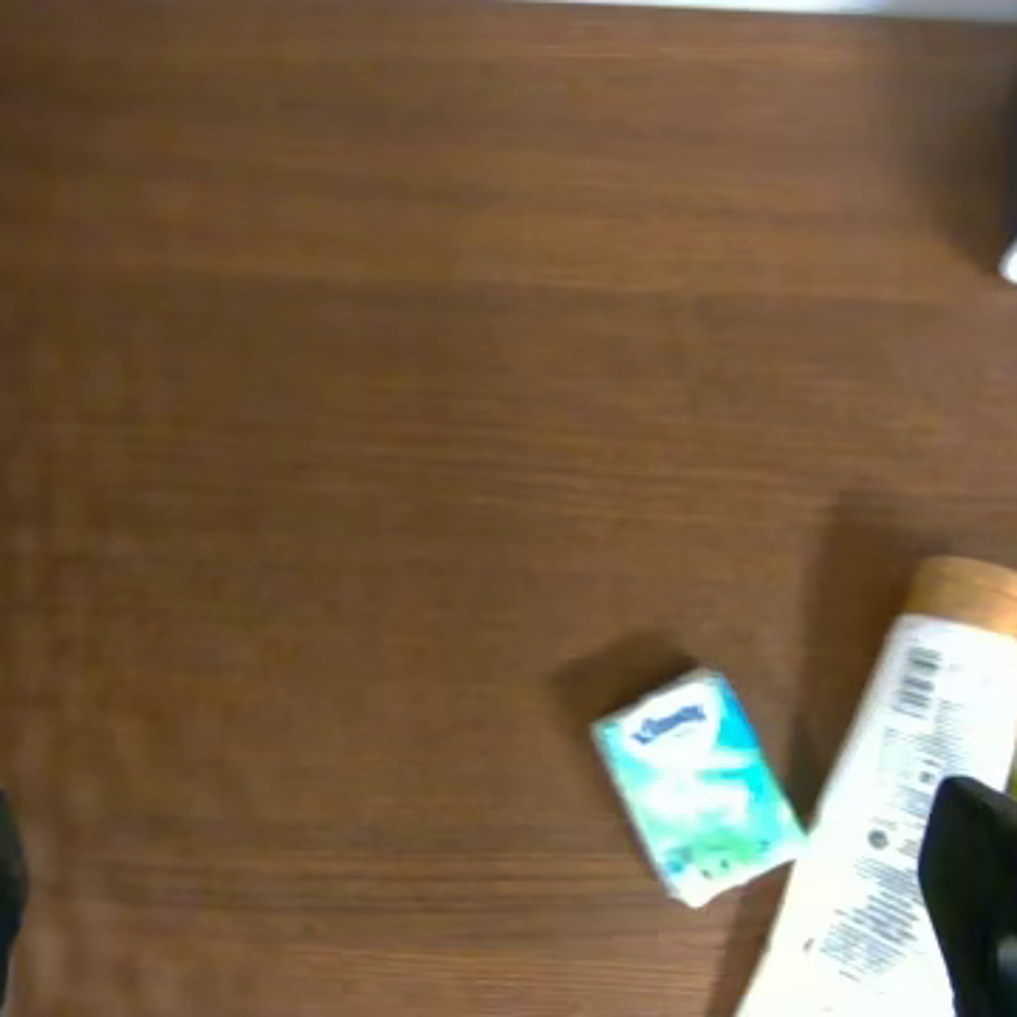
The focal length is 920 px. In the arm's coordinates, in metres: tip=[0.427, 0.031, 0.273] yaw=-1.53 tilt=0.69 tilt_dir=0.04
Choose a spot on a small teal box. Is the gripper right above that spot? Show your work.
Small teal box: at (707, 800)
Where the gripper would land: (477, 755)
Gap right in the image ≈ 0.085 m
Gap up in the image ≈ -0.015 m
Image right, in the arm's axes = (cos(yaw), sin(yaw)) = (cos(-1.53), sin(-1.53)) = (0.041, -0.999)
Image up, in the arm's axes = (-sin(yaw), cos(yaw)) = (0.999, 0.041)
Move = gap right · image right + gap up · image up = 0.085 · (0.041, -0.999) + (-0.015) · (0.999, 0.041) = (-0.011, -0.086) m
Goal = tip + move = (0.427, 0.031) + (-0.011, -0.086) = (0.416, -0.055) m
Length of the move = √((-0.011)² + (-0.086)²) = 0.087 m
Lined up (within 0.02 m)? 0.087 ≥ 0.02, so no
